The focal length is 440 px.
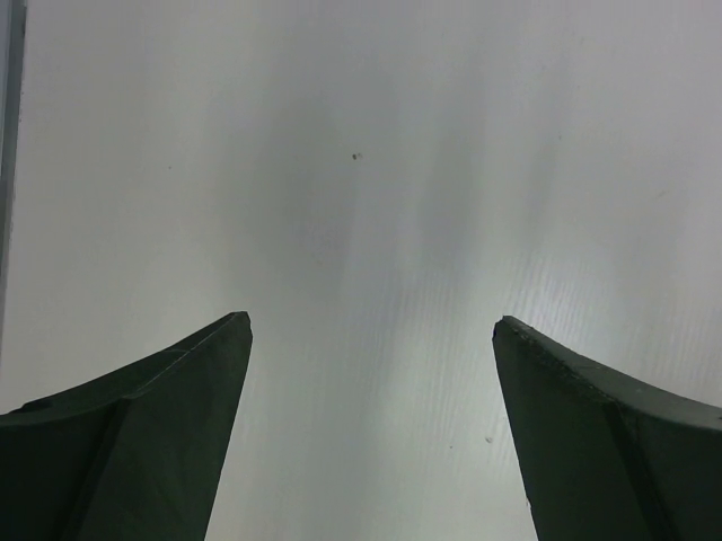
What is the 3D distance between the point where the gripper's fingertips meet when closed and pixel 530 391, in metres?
0.056

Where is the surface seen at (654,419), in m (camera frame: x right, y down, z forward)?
(0.043, 0.022, 0.066)

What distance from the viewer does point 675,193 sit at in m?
0.255

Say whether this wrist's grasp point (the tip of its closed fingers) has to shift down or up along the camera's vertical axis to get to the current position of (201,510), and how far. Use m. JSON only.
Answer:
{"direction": "down", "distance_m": 0.041}

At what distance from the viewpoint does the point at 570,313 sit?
0.261m

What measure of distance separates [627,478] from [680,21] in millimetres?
279

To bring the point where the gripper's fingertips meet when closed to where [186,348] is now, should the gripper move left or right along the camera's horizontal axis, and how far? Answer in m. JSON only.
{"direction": "left", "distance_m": 0.046}

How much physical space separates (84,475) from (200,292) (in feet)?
0.645

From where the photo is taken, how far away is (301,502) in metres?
0.269

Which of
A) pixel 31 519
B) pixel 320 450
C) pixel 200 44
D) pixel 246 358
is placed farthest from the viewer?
pixel 320 450

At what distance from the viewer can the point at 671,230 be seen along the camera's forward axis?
25.7cm

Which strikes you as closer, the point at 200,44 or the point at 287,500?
the point at 200,44

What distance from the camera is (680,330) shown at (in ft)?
0.866

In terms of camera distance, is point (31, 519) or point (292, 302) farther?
point (292, 302)

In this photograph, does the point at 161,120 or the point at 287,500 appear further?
the point at 287,500

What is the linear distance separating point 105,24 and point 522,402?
27.7cm

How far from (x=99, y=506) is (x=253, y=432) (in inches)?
8.01

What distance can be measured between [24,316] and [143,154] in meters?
0.118

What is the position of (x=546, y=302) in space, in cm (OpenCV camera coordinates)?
(10.6, 1.9, 25.9)

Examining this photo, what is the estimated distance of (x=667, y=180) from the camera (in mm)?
254

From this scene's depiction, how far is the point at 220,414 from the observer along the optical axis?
121mm

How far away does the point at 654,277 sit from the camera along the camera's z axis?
0.260 metres

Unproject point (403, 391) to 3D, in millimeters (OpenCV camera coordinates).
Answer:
(22, 72, 263)

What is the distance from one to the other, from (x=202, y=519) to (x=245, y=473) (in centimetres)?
17.0

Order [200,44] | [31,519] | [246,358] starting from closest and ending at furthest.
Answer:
[31,519], [246,358], [200,44]

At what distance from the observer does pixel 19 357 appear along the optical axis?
25.5 centimetres

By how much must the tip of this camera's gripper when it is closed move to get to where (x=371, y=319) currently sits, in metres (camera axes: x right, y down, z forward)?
(0.002, 0.009, 0.109)
